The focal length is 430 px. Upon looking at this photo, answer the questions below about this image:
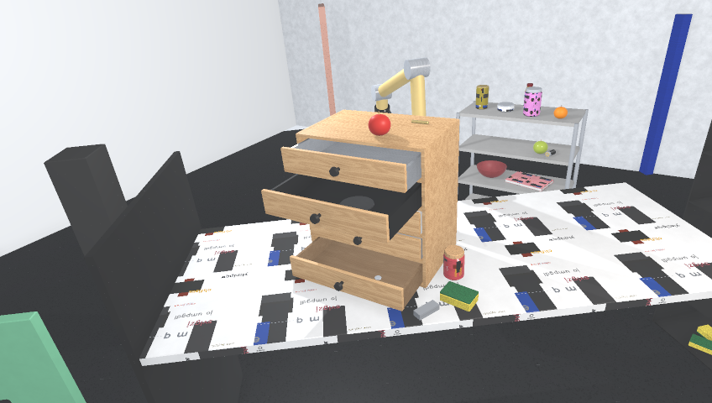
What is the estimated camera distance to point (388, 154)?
1.33 meters

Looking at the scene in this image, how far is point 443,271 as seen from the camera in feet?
4.43

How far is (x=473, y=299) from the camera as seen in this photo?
120.9cm

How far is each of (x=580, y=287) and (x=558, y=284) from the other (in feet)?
0.19

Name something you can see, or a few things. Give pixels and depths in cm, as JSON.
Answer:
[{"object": "sponge", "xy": [459, 295], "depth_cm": 122.4}, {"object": "block", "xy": [426, 310], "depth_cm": 120.5}, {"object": "coaster", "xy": [358, 202], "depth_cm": 124.6}, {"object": "jar", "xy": [453, 262], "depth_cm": 130.2}]

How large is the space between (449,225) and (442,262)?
0.12m

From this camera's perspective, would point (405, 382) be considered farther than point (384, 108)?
Yes

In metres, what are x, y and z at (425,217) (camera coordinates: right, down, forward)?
(0.192, 0.043, 1.205)

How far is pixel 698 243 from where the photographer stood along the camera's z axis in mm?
1403

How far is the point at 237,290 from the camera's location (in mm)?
1385

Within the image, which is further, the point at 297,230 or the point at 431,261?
the point at 297,230

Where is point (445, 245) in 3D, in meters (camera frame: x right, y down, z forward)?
(0.291, 0.143, 1.412)

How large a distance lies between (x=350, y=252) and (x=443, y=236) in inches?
12.94

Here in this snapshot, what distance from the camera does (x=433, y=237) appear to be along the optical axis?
1.30 meters

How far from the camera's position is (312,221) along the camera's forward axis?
1.11 meters

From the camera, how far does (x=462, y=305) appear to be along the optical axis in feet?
3.98

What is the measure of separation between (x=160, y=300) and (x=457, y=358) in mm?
1447

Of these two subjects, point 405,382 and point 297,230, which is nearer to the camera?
point 297,230
